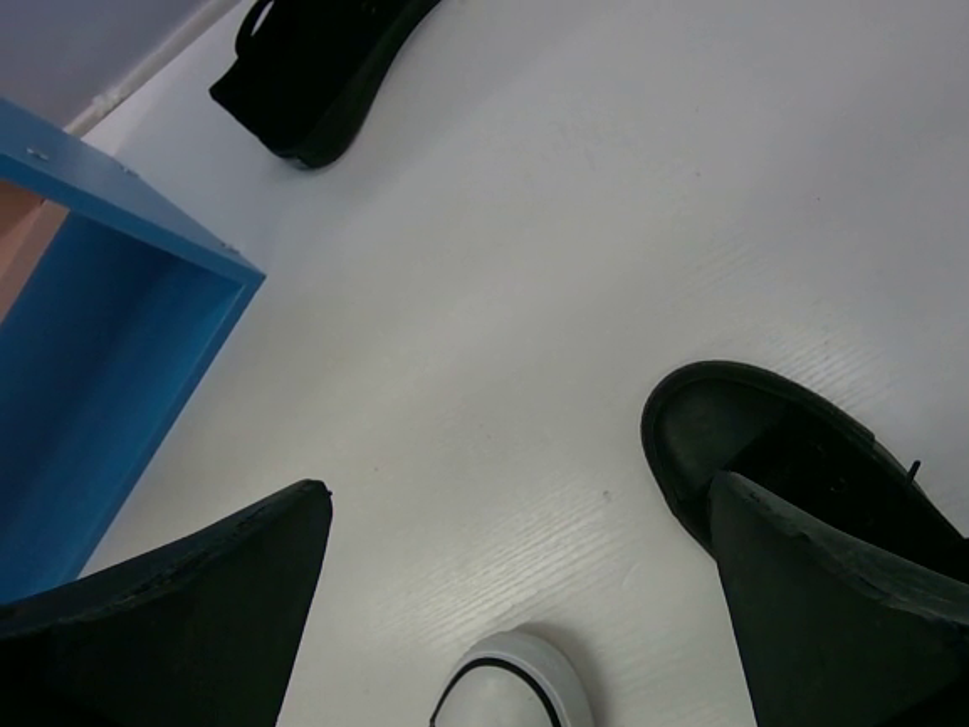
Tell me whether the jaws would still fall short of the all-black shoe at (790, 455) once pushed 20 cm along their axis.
No.
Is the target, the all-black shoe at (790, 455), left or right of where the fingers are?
Right.
